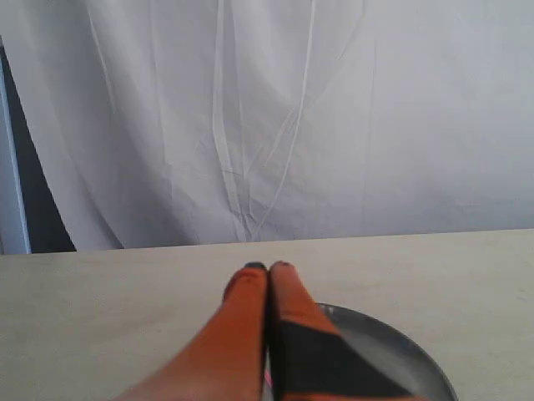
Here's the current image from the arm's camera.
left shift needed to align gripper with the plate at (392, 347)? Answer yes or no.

No

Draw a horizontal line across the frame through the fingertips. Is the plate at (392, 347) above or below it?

Below

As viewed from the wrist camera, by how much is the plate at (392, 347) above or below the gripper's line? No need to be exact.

9 in down

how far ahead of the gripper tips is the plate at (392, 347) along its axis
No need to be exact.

Around 9 in

